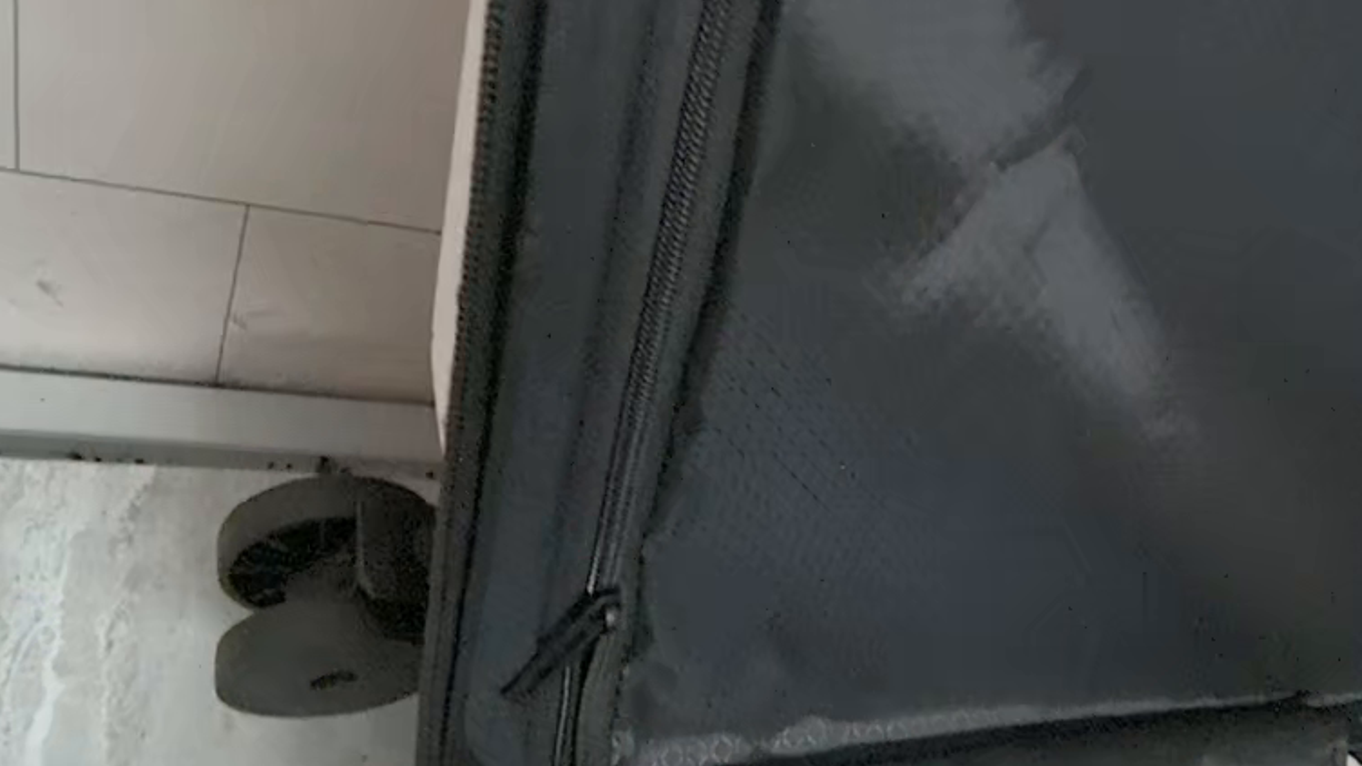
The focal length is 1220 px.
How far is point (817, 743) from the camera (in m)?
0.333
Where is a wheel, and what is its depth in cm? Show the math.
Position in the image: (330, 545)
Edge pixels: (321, 715), (325, 477)
Size in pixels = sqrt((325 - 321)^2 + (715 - 477)^2) = 238 px
Physical size ≈ 6.0 cm
Distance from the camera = focal length * physical size / size in pixels = 1220 * 6.0 / 238 = 30.8 cm
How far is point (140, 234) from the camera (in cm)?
36.2
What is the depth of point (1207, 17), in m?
0.254
